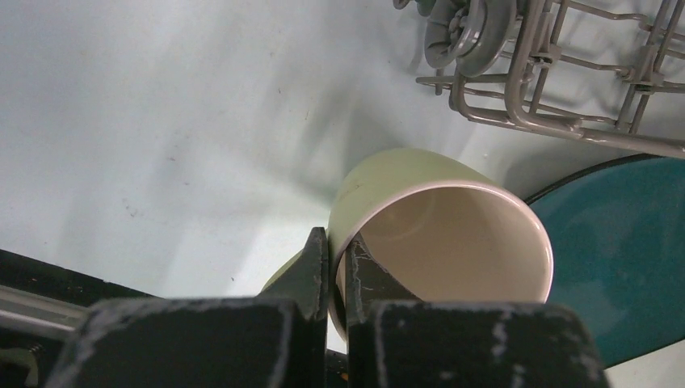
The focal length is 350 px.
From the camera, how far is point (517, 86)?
0.376 ft

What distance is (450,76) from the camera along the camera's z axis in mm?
200

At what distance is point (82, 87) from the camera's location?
17.1cm

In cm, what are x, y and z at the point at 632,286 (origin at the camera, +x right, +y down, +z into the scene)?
(23.2, 7.4, 27.7)

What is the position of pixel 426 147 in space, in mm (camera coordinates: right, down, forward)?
(51, -30, 219)

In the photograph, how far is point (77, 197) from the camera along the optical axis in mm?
186

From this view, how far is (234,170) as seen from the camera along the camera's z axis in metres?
0.20

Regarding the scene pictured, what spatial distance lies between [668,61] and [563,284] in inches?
6.68

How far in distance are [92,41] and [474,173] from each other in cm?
18.6

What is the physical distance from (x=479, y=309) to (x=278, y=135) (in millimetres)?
178

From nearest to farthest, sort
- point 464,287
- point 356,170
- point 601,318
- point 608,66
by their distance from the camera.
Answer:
point 464,287
point 356,170
point 608,66
point 601,318

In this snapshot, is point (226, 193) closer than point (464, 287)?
No

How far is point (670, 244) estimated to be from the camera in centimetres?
26.8

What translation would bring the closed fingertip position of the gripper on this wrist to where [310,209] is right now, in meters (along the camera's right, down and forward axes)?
(-0.019, -0.008, 0.066)

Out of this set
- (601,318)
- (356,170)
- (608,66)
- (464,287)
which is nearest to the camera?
(464,287)

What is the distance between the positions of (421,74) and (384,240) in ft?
0.33

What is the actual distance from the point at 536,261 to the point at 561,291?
16.9 centimetres

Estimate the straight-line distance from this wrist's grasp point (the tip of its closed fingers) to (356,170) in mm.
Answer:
47

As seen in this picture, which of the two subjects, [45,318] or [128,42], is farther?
[45,318]

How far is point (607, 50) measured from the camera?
8.82 inches

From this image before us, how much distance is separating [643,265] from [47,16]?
414mm

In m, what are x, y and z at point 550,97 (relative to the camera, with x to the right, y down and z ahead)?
(0.135, -0.064, 0.226)

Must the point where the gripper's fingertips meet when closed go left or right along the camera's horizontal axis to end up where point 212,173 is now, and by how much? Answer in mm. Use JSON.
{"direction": "left", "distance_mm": 73}

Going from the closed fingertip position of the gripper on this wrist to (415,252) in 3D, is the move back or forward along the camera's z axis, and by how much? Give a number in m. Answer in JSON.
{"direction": "forward", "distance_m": 0.038}

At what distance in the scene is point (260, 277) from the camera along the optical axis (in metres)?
0.22

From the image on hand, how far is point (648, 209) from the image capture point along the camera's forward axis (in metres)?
0.25

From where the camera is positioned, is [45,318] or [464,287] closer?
[464,287]
